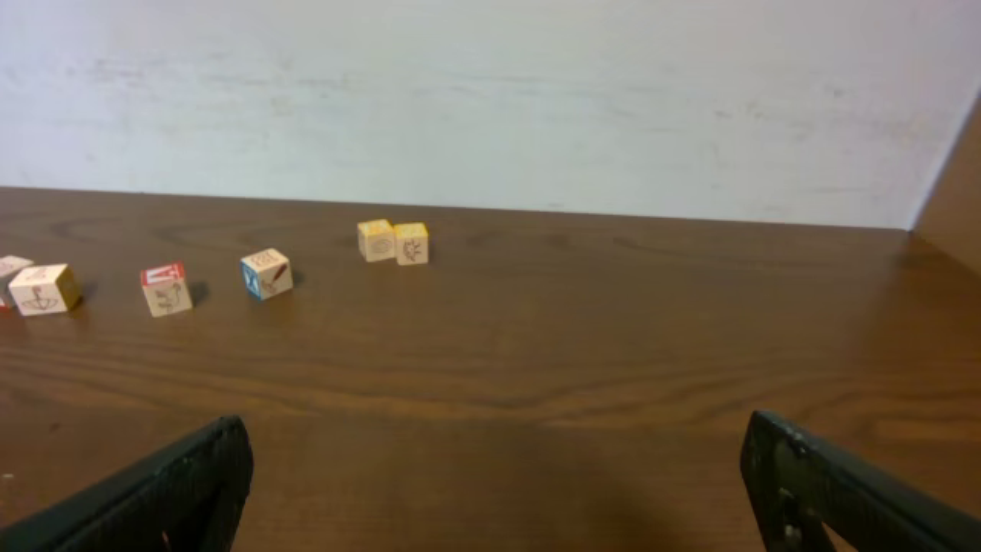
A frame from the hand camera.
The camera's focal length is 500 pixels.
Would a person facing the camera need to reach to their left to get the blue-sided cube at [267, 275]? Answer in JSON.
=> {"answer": "no"}
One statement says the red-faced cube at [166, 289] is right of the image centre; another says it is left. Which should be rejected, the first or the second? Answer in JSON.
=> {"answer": "the first"}
